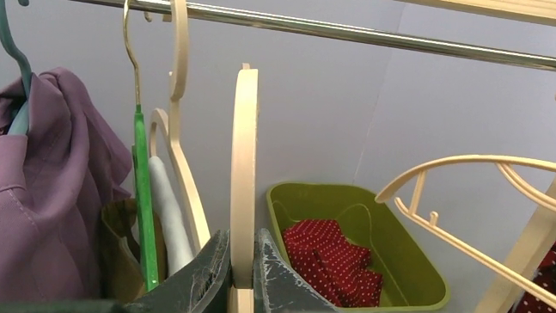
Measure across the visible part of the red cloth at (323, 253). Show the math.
Real size ≈ 23.7 cm
Endpoints: (291, 227), (378, 300)
Apparent size = √((378 - 291)² + (300 - 227)²) = 114 px
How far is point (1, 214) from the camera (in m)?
0.191
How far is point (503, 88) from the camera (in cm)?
65.8
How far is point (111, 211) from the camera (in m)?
0.417
